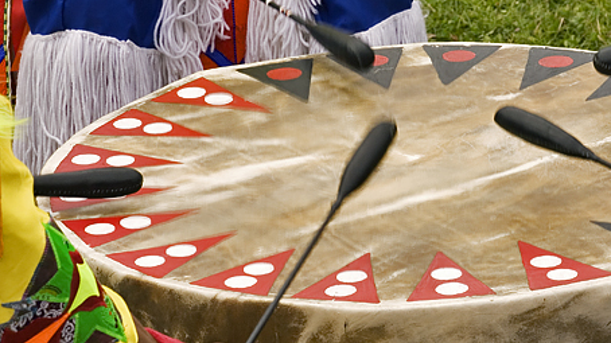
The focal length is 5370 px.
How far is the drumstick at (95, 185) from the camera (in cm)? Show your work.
Edges: (33, 186), (143, 181)
Physical span: about 11.6 cm
Span in the image = sqrt((143 - 33)^2 + (186 - 181)^2) = 110 px
Distance from the camera = focal length * physical span / span in the image = 5370 * 11.6 / 110 = 566.3 cm
